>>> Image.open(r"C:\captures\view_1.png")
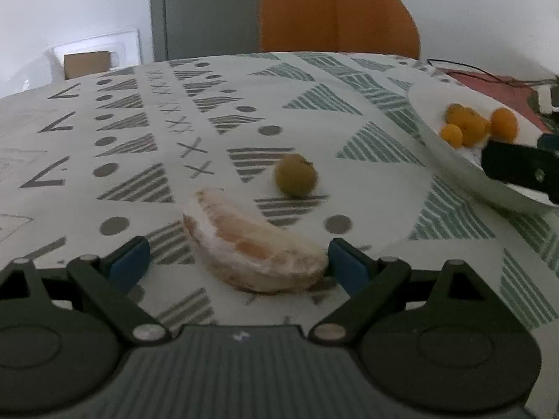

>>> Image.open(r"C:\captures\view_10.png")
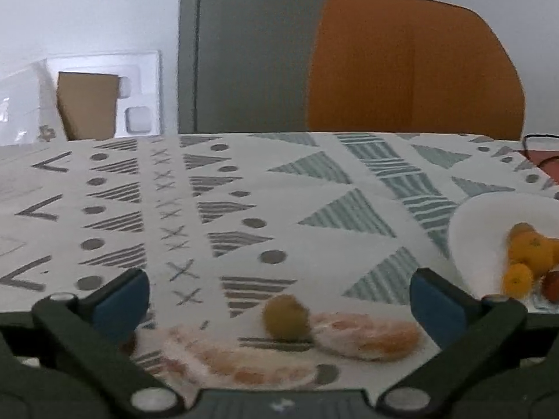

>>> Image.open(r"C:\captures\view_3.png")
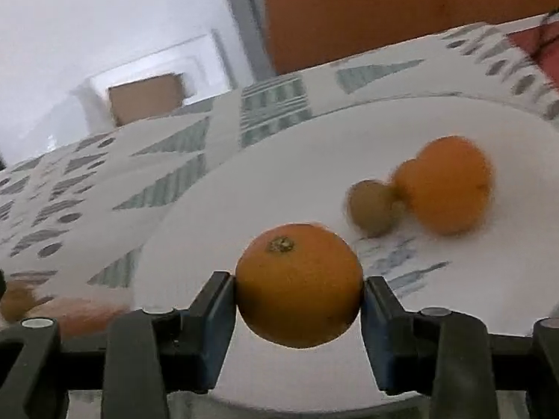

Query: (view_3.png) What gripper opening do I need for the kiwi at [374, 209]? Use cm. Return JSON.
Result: {"answer_cm": 2.6}
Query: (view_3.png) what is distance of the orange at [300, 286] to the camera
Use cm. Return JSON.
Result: {"answer_cm": 12.0}
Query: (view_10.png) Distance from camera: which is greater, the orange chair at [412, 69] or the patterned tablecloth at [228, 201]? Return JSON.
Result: {"answer": "orange chair"}
